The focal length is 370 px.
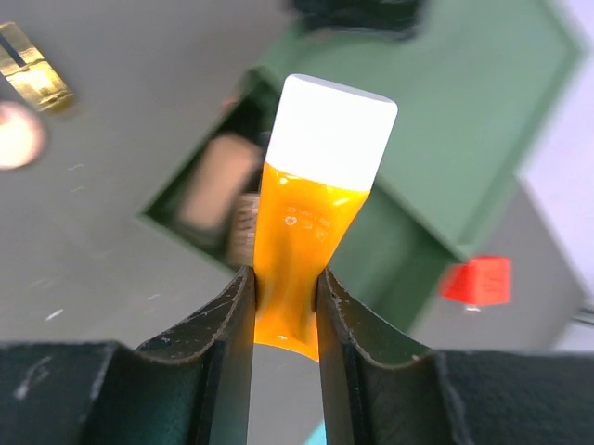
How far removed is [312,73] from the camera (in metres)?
0.202

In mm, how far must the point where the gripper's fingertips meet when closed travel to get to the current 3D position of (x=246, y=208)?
92

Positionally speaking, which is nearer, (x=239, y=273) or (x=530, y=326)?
(x=239, y=273)

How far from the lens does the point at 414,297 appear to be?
27.3cm

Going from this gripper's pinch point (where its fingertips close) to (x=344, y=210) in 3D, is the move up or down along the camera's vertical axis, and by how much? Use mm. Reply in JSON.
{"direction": "up", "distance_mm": 25}

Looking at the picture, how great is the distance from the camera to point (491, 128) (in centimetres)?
25.6

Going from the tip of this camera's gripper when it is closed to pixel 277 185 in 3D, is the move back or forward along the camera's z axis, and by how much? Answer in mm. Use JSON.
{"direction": "back", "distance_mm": 26}

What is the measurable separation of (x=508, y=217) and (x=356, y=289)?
38.1 centimetres

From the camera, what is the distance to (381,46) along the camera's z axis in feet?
0.724

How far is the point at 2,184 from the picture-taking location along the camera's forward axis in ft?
1.080

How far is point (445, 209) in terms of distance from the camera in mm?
243

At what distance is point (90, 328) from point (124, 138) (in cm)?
19.3

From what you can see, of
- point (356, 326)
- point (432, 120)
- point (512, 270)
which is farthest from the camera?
point (512, 270)

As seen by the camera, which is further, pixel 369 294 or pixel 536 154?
pixel 536 154

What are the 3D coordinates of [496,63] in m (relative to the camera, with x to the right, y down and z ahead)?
(0.143, -0.116, 0.257)

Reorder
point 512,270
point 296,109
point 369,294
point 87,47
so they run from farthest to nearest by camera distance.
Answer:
point 512,270
point 87,47
point 369,294
point 296,109

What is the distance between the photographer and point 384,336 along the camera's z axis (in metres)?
0.081

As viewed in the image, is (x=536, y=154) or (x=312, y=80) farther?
(x=536, y=154)

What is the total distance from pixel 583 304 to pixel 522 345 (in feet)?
0.524

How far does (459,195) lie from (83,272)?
344 mm

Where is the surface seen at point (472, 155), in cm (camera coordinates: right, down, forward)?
(12.2, -4.9, 25.0)

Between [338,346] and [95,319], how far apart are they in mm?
358

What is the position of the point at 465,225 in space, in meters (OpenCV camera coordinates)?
(0.116, 0.000, 0.248)

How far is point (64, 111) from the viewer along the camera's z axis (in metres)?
0.345

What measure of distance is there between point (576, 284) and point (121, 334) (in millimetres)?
712

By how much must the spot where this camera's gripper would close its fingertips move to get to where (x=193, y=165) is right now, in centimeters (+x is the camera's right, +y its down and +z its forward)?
(-6.0, -5.7, 7.4)

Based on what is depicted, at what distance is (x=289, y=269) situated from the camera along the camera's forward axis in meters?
0.130
